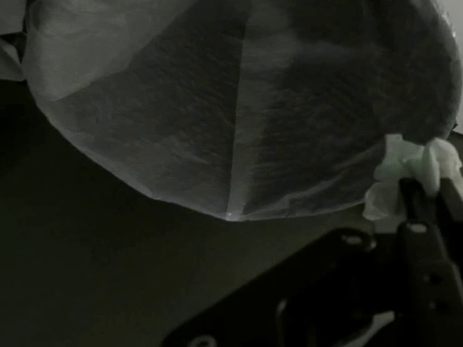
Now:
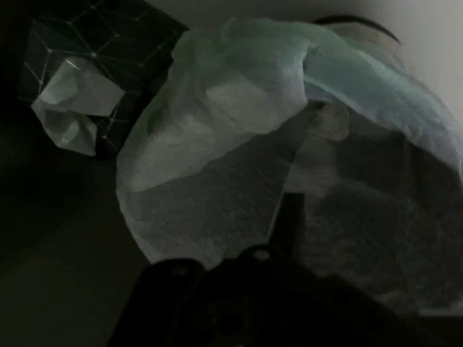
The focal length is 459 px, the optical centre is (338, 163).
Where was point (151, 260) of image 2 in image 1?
[112, 171]
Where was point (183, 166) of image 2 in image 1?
[103, 60]
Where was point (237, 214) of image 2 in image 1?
[196, 106]
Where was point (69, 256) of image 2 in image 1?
[35, 188]
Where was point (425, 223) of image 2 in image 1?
[394, 66]
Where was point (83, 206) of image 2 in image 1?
[32, 136]
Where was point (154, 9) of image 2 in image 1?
out of view
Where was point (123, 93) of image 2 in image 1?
out of view
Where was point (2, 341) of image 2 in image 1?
out of view
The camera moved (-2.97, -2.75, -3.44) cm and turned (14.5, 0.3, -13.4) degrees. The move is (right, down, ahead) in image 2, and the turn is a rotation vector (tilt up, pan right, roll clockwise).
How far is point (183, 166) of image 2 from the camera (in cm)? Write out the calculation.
In image 1: (103, 60)
Lens distortion: small
Corrected for the turn = (103, 60) rotated by (-14.5, -0.3, 13.4) degrees = (125, 127)
Disparity in x = 125 - 183 = -58 px
Pixels from centre = 125 - 338 = -213 px
Depth = (focal length * move right - pixels from centre * move ahead) / disparity = (459 * (-2.97) - (-213) * (-3.44)) / (-58) = (-1363.23 - 732.72) / (-58) = -2095.95 / (-58) = 36.1 cm
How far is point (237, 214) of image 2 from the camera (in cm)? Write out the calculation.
In image 1: (196, 106)
Lens distortion: small
Corrected for the turn = (196, 106) rotated by (-14.5, -0.3, 13.4) degrees = (198, 190)
Disparity in x = 198 - 237 = -39 px
Pixels from centre = 198 - 338 = -140 px
Depth = (focal length * move right - pixels from centre * move ahead) / disparity = (459 * (-2.97) - (-140) * (-3.44)) / (-39) = (-1363.23 - 481.6) / (-39) = -1844.83 / (-39) = 47.3 cm
